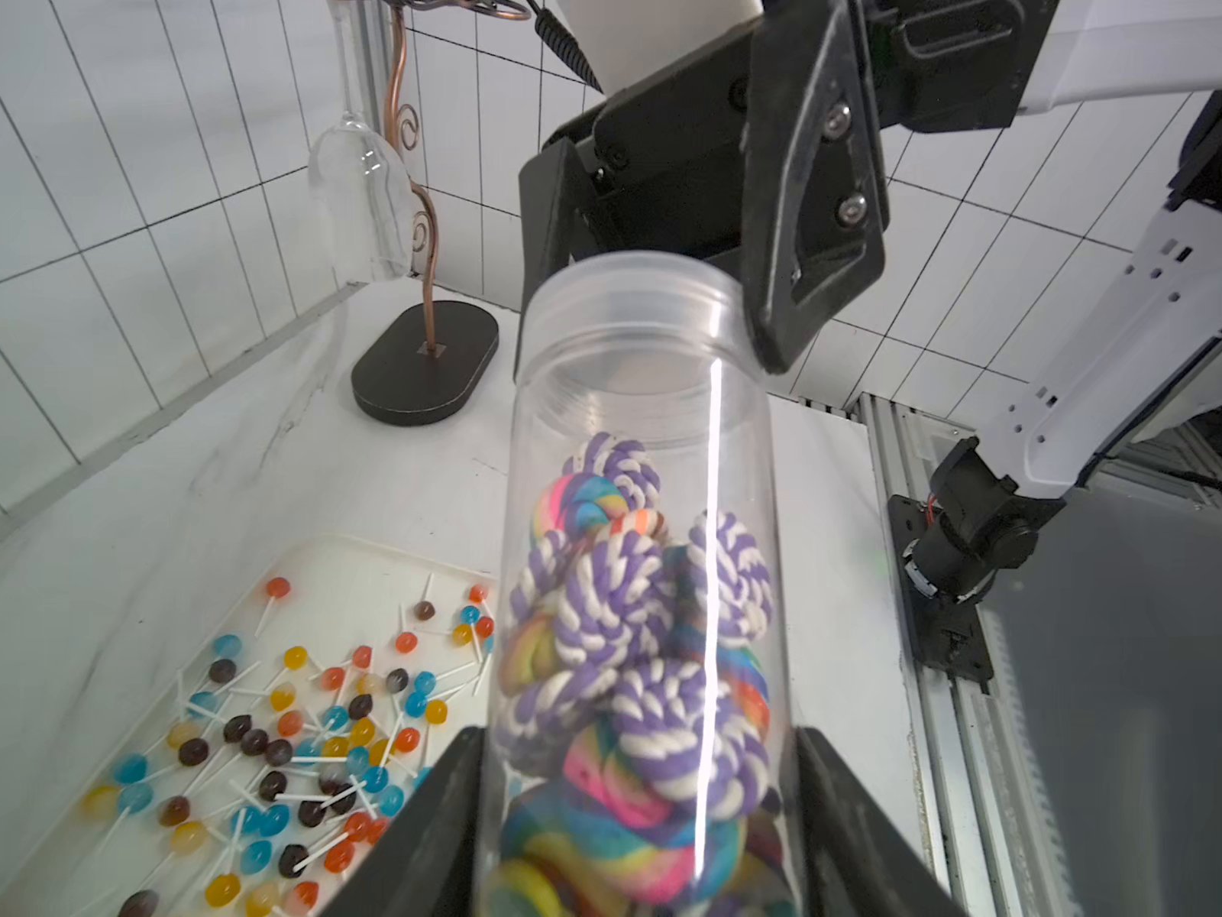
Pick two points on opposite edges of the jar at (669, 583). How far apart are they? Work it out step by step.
Actual size ≈ 4.3 cm
Endpoints: (502, 583), (780, 583)
Size in the image = 780 − 502 = 278 px
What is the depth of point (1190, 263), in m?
0.306
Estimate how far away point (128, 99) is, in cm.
40.5
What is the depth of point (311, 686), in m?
0.341
